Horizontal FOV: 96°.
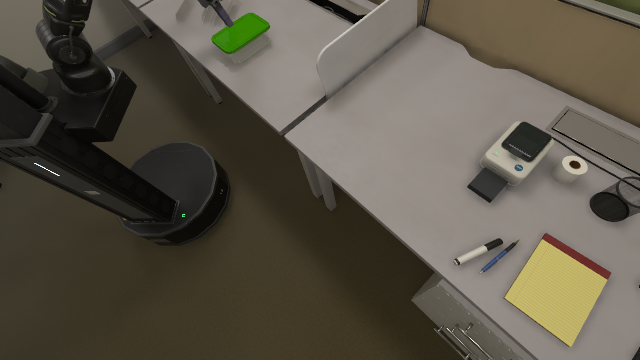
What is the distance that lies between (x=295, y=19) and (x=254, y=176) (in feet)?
3.061

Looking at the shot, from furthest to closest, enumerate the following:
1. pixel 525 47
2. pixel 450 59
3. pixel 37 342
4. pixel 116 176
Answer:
pixel 37 342 > pixel 116 176 > pixel 450 59 > pixel 525 47

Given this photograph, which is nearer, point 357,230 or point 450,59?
point 450,59

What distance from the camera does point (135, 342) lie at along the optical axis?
146.6 centimetres

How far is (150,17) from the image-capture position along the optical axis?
1.461m

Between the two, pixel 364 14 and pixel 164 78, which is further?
pixel 164 78

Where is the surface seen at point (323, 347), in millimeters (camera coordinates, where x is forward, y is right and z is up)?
(1347, 16, -784)

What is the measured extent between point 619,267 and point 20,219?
2.979m

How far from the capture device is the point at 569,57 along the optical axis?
0.869 m

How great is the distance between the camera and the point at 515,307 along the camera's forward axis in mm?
679

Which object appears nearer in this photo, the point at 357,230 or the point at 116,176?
the point at 116,176

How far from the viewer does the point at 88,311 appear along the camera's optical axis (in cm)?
157.2

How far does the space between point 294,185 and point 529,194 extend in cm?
121.5

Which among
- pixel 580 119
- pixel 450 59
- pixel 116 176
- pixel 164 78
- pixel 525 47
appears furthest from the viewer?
pixel 164 78

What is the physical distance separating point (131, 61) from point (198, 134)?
1.192 meters

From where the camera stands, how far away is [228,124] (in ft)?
6.761

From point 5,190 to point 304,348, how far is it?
2.390 metres

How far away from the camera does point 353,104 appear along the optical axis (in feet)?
3.367

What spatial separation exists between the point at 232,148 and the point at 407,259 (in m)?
1.307

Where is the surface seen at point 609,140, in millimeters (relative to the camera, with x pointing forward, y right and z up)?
(837, 842, 115)

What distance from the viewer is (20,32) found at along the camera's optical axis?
2153mm

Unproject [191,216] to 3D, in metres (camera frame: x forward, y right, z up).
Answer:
(1.474, -0.658, -0.187)

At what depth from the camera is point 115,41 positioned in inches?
101.51
